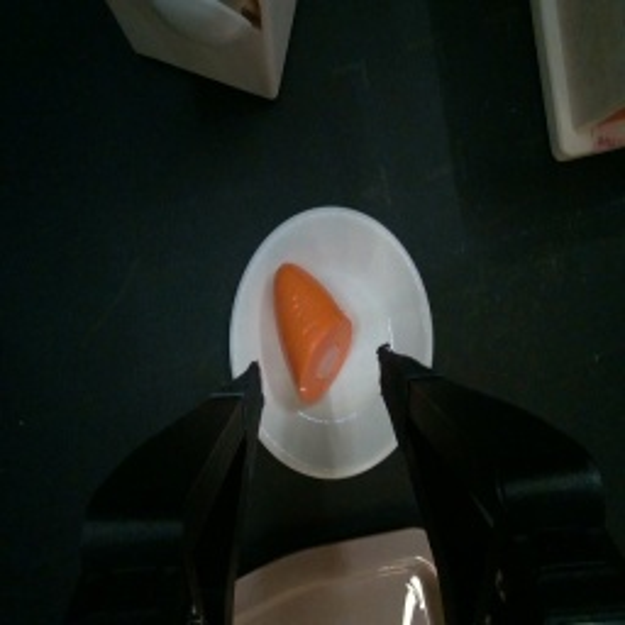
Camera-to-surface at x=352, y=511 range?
8.2 inches

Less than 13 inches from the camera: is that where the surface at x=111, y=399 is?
yes

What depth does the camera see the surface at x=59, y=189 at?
8.1 inches

